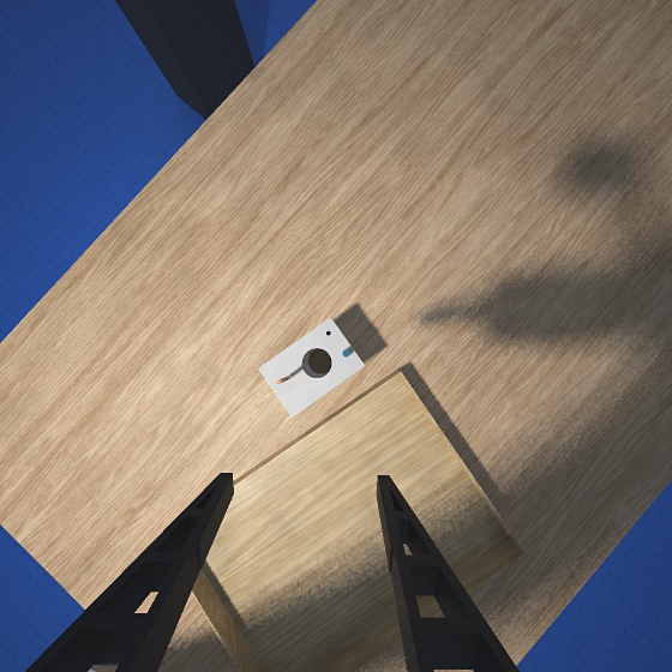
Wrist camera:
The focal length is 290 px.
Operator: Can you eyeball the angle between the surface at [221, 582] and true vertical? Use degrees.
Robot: 90
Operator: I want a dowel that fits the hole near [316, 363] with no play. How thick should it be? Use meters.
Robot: 0.03
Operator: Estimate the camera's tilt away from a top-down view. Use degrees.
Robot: 3
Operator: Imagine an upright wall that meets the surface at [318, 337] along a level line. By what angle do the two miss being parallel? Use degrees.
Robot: 90
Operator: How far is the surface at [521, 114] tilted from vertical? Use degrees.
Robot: 90
